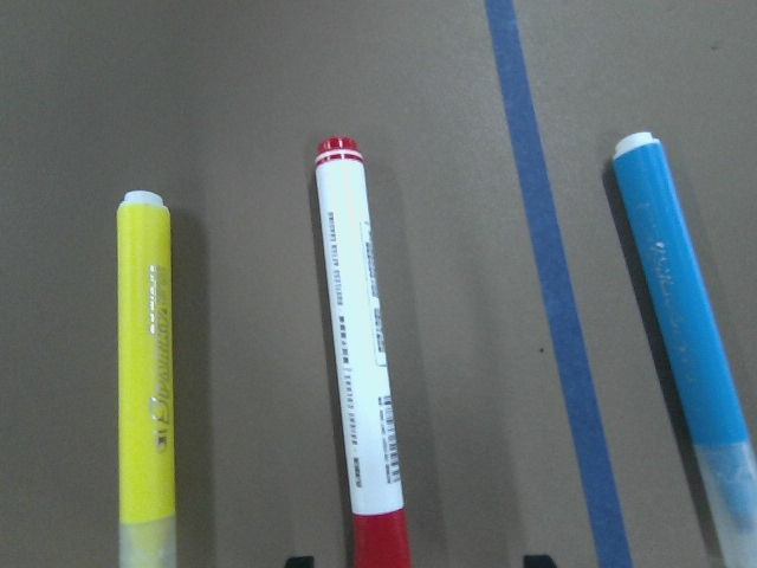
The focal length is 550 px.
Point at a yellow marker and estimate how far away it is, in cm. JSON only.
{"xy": [146, 368], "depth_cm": 16.2}
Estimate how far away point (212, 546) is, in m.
0.164
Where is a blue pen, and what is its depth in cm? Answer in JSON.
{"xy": [692, 343], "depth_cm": 16.2}
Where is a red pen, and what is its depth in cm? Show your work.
Location: (361, 368)
Opposite edges: (335, 355), (384, 350)
Size in pixels = √((384 - 335)² + (355 - 350)²) = 49 px
Actual size ≈ 1.5 cm
Distance from the camera = focal length · actual size / size in pixels = 550 · 1.5 / 49 = 16.8 cm
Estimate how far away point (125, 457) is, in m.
0.158
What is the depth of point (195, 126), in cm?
19.0
